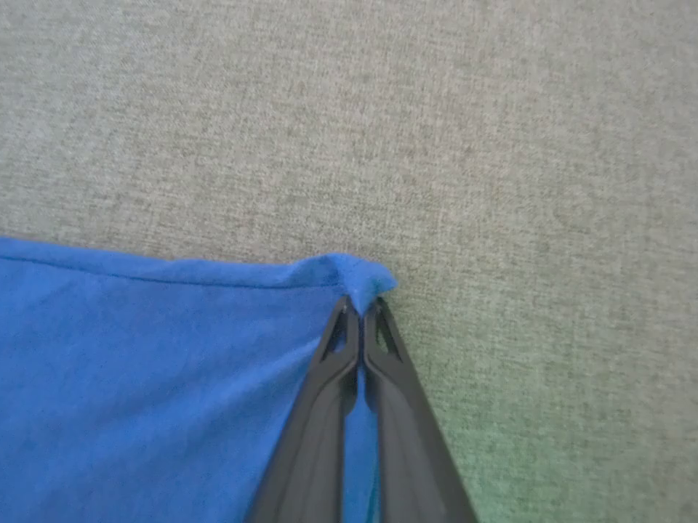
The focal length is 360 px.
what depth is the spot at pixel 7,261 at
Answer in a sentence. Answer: The spot at pixel 7,261 lies at roughly 10.1 cm from the camera.
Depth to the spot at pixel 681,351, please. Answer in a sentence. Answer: In this image, the depth of the spot at pixel 681,351 is roughly 10.4 cm.
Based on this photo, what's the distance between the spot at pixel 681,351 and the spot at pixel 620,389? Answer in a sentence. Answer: The spot at pixel 681,351 and the spot at pixel 620,389 are 2.5 cm apart.
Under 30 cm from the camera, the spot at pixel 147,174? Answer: yep
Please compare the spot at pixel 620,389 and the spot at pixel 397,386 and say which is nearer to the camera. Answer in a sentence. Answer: Depth-wise, of the spot at pixel 620,389 and the spot at pixel 397,386, the nearer is the spot at pixel 397,386.
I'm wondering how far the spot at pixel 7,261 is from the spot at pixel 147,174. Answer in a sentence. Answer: The actual distance between the spot at pixel 147,174 and the spot at pixel 7,261 is close to 4.5 cm.
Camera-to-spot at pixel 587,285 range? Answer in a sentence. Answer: Along the camera's viewing axis, the spot at pixel 587,285 is 10.7 cm out.
